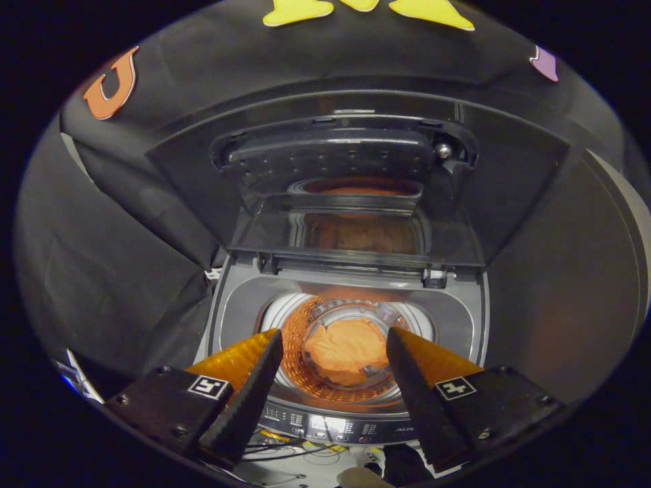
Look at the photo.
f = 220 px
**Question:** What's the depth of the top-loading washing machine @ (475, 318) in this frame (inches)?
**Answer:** 7.4

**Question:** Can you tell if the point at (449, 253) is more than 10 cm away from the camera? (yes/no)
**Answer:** Yes

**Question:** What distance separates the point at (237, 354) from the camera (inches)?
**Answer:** 4.1

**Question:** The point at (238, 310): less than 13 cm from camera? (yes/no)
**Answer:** No

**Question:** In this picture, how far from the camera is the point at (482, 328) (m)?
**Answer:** 0.178

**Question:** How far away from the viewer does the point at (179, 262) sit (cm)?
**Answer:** 91.3

